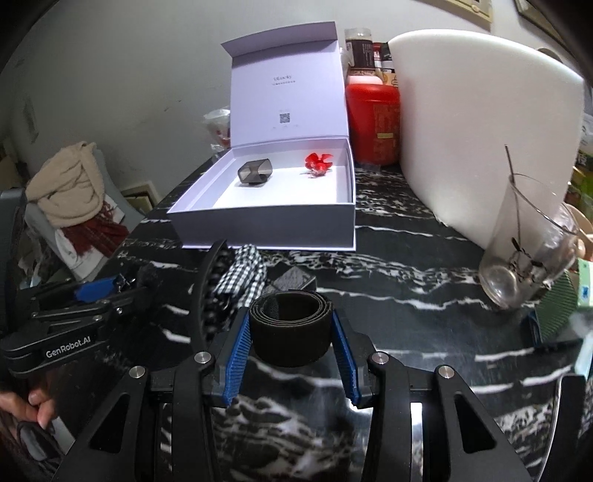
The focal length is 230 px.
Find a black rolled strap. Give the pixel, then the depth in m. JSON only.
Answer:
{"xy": [291, 326], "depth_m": 0.096}

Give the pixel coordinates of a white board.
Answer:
[482, 122]

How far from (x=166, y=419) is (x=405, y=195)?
39.3 cm

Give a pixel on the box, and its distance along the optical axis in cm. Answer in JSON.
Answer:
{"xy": [267, 219], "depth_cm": 23.1}

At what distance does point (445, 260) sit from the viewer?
8.19 inches

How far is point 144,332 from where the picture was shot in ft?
0.645

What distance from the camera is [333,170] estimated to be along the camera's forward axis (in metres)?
0.381

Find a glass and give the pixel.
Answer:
(526, 252)

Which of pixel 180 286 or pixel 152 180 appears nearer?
pixel 180 286

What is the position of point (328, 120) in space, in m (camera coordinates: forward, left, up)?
(0.348, -0.064, 0.231)

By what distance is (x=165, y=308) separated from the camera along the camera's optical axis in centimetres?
21.8

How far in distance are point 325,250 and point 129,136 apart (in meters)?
0.970

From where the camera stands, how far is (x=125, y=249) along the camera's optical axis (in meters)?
0.318

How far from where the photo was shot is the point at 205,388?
2.53 inches

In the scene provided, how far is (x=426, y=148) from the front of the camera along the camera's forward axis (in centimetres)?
24.6

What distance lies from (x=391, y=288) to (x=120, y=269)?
37.0 centimetres

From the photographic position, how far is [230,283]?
0.535 ft

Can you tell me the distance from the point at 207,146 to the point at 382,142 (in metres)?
0.574

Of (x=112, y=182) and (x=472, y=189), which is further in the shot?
(x=112, y=182)

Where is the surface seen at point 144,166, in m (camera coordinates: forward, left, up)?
(0.782, 0.636, 0.372)

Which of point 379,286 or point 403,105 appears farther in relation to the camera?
point 403,105
